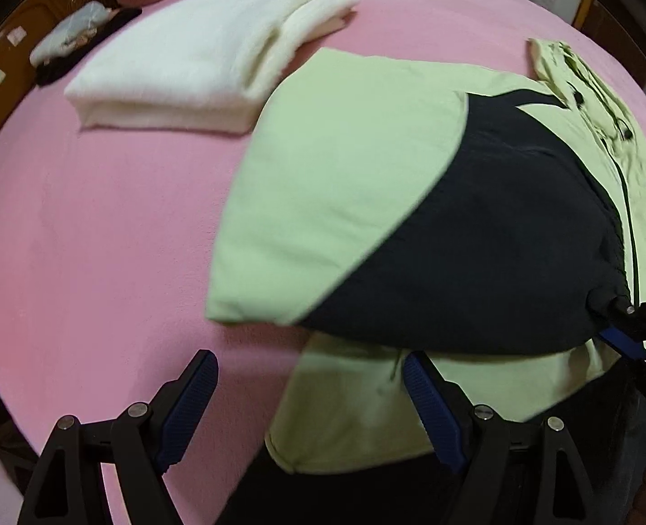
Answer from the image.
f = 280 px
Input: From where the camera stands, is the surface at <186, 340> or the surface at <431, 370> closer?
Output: The surface at <431, 370>.
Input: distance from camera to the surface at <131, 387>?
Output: 5.0 inches or so.
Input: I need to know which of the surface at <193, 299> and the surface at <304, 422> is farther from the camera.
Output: The surface at <193, 299> is more distant.
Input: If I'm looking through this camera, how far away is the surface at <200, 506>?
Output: 4.0 inches.
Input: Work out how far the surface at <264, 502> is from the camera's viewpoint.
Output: Somewhere near 4.1 inches.
